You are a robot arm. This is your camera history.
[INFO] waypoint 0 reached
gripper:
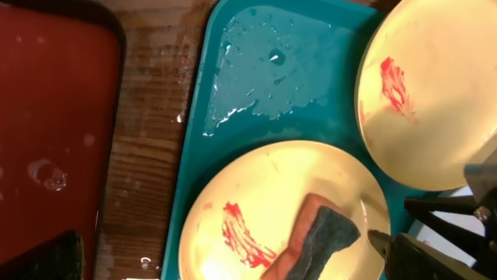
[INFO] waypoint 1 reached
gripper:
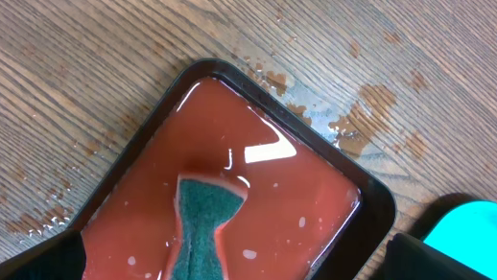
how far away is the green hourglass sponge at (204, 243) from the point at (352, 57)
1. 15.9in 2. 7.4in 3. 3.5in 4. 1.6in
2
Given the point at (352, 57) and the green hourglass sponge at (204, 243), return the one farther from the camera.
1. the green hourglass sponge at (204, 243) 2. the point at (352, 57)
2
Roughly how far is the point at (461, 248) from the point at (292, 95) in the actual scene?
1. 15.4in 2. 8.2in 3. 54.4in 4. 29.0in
2
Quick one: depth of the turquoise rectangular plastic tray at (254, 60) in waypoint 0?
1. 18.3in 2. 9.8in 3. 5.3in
2
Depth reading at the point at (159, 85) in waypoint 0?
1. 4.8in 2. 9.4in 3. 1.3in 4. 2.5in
2
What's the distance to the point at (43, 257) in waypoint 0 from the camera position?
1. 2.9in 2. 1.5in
1
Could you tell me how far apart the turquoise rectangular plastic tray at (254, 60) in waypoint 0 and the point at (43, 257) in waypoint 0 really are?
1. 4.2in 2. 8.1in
2
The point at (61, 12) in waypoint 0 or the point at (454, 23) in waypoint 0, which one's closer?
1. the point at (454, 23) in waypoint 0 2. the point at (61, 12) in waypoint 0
2
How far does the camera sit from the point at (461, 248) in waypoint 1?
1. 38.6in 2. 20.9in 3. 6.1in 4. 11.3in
4
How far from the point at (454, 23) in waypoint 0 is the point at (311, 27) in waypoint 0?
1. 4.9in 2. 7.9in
1
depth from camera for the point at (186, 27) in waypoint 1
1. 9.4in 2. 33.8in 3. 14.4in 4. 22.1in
1
